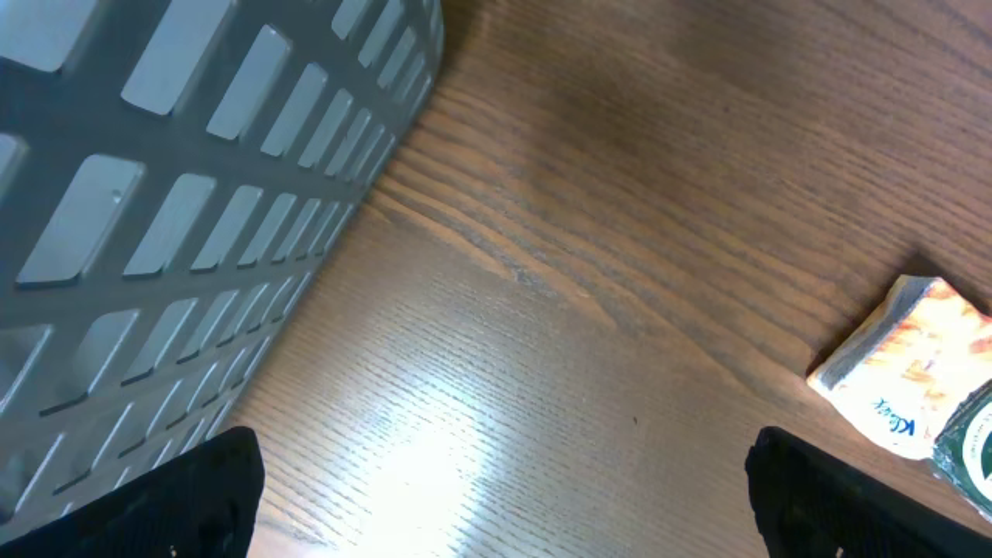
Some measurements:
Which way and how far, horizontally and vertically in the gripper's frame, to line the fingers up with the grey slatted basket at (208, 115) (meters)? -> Left by 0.067 meters and up by 0.056 meters.
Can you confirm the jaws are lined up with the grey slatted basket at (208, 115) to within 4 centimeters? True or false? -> False.
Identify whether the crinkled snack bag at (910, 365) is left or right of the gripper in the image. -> Right.
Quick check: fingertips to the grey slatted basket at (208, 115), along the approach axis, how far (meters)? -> 0.049 meters.
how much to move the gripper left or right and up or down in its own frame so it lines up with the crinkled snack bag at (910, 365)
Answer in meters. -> Right by 0.191 meters and down by 0.065 meters.
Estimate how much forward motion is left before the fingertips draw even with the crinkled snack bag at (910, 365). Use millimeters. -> 120 millimeters.
